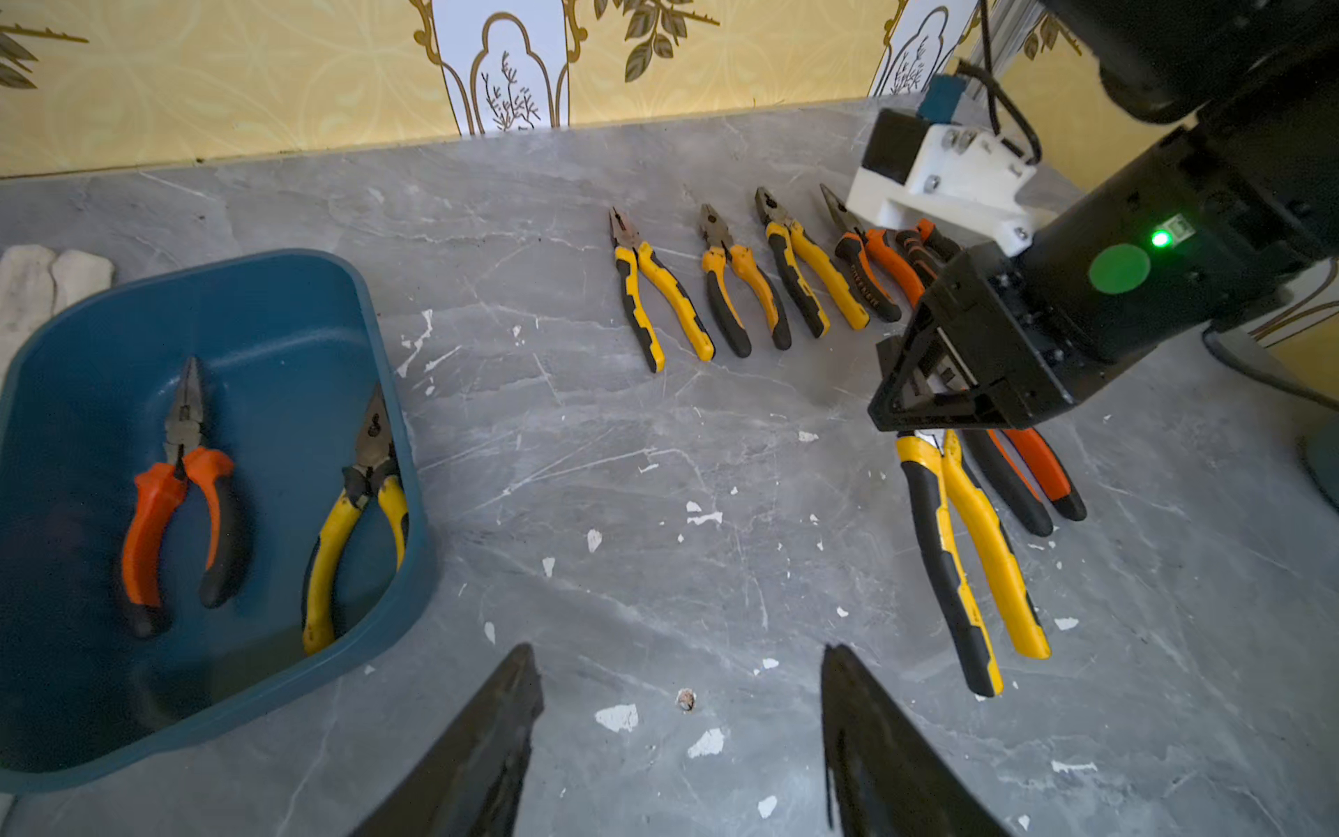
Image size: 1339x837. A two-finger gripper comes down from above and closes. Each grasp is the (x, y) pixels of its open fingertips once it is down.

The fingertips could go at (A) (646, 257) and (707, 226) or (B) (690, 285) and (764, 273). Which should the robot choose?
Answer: B

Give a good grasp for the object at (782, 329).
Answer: [[696, 301], [797, 338]]

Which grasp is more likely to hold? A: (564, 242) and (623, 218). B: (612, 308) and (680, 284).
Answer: B

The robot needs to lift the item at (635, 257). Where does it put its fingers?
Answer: [[611, 304], [698, 305]]

